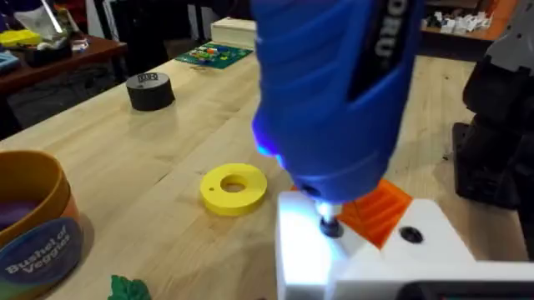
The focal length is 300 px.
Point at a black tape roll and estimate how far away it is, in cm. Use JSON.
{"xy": [150, 90], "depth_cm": 59.4}
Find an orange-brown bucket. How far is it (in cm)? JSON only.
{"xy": [33, 221], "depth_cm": 25.6}
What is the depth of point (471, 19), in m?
1.649
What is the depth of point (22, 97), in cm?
287.3
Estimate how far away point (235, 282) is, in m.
0.309
